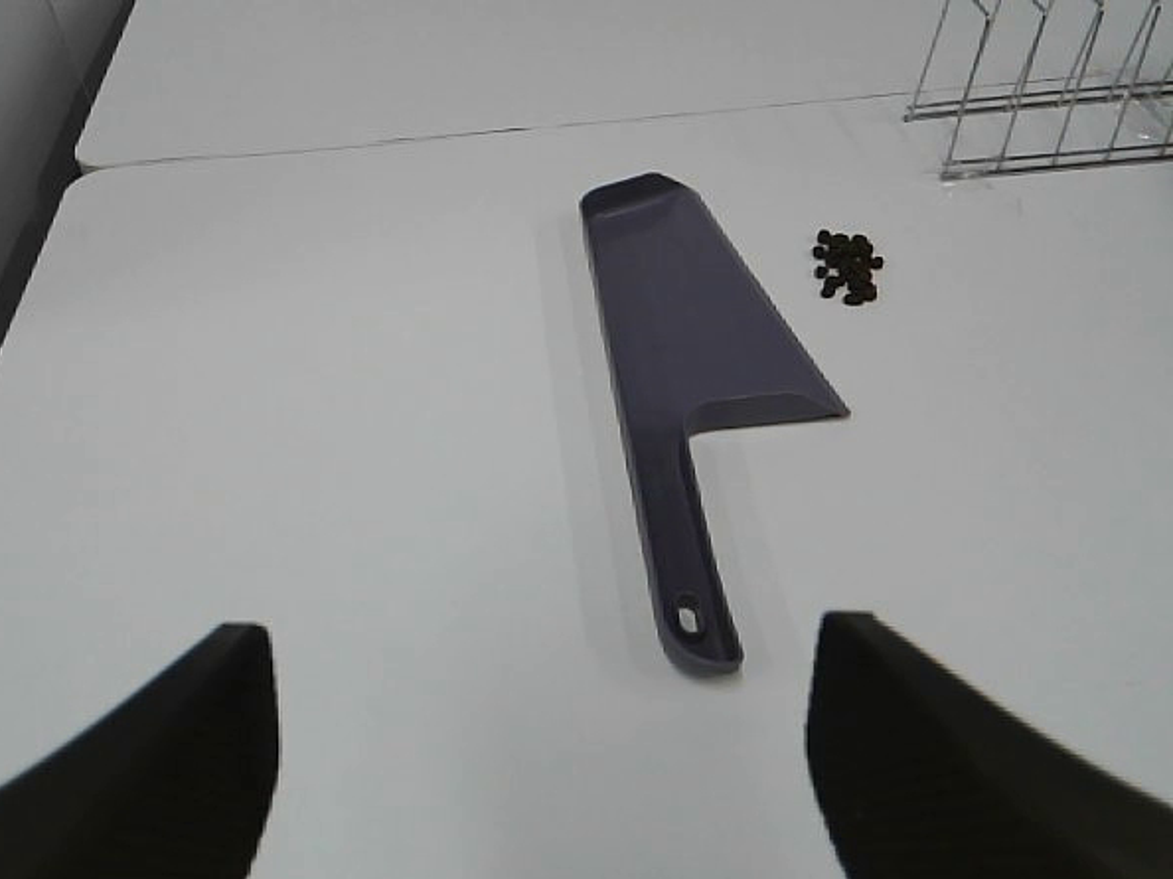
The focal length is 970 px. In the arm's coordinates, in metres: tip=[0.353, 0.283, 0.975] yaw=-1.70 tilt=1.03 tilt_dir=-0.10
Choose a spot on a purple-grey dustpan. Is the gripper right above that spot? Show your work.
Purple-grey dustpan: pixel (690, 346)
Going straight down, the gripper lands: below the image
Offset right in the image ≈ 0.076 m
Offset up in the image ≈ 0.304 m
Image right, in the arm's axes = (cos(yaw), sin(yaw)) = (cos(-1.70), sin(-1.70)) = (-0.129, -0.992)
Image up, in the arm's axes = (-sin(yaw), cos(yaw)) = (0.992, -0.129)
Move = offset right × image right + offset up × image up = 0.076 × (-0.129, -0.992) + 0.304 × (0.992, -0.129) = (0.292, -0.115) m
Goal = tip + move = (0.353, 0.283) + (0.292, -0.115) = (0.645, 0.168) m
Length of the move = √(0.292² + (-0.115)²) = 0.314 m
Lined up (within 0.02 m)? 0.314 ≥ 0.02, so no
